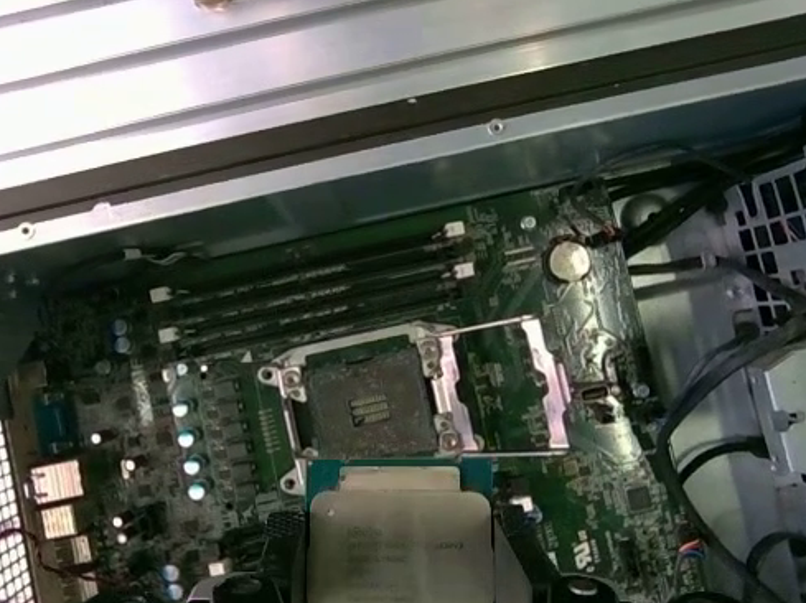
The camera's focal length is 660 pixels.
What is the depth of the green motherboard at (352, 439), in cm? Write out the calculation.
Physical size ≈ 28.3 cm
Edge pixels: (83, 485), (650, 390)
Apparent size = sqrt((650 - 83)^2 + (485 - 390)^2) = 575 px
Depth = focal length * physical size / apparent size = 660 * 28.3 / 575 = 32.5 cm
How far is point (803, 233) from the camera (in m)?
0.288
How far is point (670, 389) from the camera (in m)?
0.340
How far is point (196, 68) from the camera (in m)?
0.364
